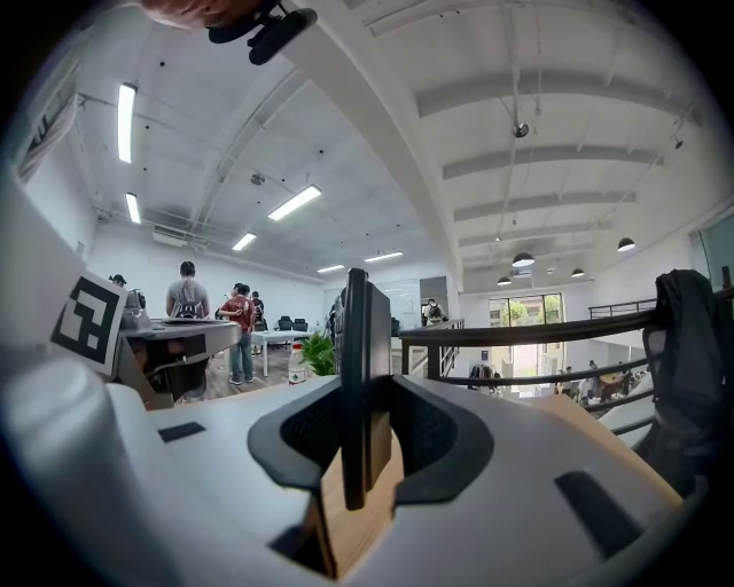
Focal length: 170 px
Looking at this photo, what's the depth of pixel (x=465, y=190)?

3.42m

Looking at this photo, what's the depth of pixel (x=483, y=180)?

3.01m

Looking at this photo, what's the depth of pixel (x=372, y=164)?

2.87m

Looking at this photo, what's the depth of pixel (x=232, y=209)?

3.57m

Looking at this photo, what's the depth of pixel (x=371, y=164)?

2.87m

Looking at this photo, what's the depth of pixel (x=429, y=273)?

6.11m

